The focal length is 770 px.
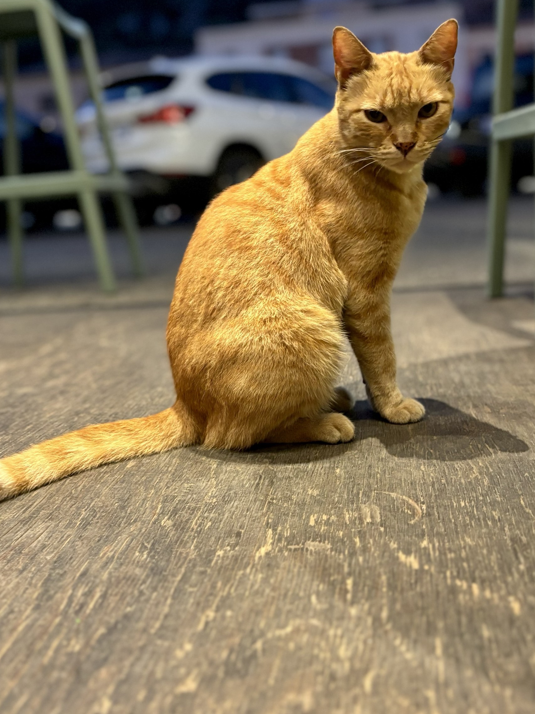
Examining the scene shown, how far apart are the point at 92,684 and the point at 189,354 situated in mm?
646

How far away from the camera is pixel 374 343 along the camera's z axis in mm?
1457

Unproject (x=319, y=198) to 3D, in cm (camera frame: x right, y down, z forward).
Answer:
(10, -30, 145)

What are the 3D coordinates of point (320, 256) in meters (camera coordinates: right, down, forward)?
(0.10, -0.18, 1.40)

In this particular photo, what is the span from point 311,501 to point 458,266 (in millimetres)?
2598

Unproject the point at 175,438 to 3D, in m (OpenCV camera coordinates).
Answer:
(-0.17, 0.15, 1.42)

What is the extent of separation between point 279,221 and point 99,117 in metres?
2.66

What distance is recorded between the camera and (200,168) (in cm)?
611

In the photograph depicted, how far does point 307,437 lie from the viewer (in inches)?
55.9

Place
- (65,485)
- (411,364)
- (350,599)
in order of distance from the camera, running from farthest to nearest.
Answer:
(411,364) → (65,485) → (350,599)

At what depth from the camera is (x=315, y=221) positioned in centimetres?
143

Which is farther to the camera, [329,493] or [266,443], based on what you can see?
[266,443]

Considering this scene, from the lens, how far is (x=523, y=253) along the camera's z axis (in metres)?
3.82

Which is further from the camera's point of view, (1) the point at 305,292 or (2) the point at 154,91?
(2) the point at 154,91

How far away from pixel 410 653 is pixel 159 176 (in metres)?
5.61

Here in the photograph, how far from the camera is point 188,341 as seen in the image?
4.46 ft

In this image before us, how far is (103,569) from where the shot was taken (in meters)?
1.02

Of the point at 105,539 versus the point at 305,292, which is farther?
the point at 305,292

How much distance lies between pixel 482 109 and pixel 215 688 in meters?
7.07

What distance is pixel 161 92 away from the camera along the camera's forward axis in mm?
5965

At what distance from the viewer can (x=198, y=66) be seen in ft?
20.0

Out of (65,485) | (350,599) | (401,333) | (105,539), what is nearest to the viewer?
(350,599)

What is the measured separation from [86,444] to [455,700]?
0.79 metres
